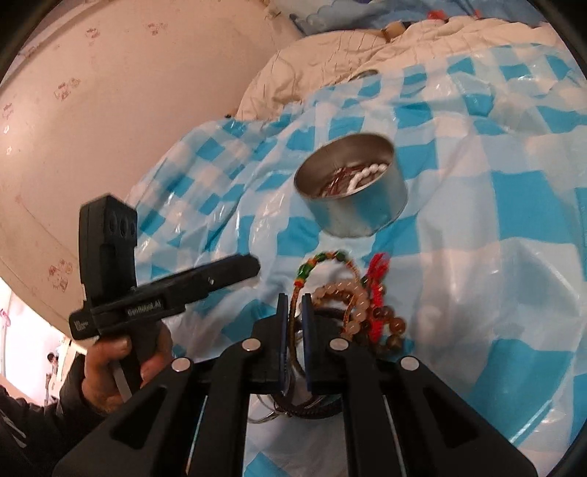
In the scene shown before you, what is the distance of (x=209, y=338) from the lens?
206mm

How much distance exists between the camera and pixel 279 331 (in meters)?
0.090

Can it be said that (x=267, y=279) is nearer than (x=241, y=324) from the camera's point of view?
No

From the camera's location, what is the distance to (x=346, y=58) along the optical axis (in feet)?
1.956

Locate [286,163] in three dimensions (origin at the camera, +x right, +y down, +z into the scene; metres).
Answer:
(-0.013, -0.139, 0.361)

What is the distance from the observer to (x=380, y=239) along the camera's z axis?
17.6 cm

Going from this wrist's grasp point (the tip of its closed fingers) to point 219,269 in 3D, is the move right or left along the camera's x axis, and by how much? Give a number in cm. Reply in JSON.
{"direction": "left", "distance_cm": 5.4}

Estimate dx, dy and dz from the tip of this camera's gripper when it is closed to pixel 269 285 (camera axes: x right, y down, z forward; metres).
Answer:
(-0.027, 0.004, 0.101)

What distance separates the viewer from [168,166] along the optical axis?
1.387ft

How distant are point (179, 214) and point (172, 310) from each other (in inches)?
14.85

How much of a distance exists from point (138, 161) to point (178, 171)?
45.1 cm

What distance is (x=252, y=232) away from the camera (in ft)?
0.925

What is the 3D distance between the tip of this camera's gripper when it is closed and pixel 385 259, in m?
0.066

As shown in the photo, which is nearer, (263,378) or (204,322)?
(263,378)

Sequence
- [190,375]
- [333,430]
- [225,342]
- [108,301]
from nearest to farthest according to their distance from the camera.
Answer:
[190,375] → [333,430] → [108,301] → [225,342]

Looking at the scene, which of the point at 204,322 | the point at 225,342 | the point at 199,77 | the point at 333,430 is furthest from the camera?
the point at 199,77

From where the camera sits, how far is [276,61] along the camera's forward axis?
0.673m

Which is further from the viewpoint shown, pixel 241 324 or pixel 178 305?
pixel 241 324

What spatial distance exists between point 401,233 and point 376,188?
40 millimetres

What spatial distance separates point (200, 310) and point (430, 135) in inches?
13.86

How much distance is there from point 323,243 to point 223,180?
14.46 inches

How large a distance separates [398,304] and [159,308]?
0.152 metres

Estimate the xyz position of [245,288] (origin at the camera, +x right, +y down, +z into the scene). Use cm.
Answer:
(-5.8, 4.9, 25.9)

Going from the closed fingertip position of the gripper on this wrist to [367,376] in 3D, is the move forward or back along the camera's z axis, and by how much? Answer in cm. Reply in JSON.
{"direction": "back", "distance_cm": 6.8}

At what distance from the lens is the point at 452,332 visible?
96 millimetres

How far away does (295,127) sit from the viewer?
40.1 cm

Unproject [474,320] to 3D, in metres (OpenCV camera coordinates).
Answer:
(0.094, 0.039, 0.085)
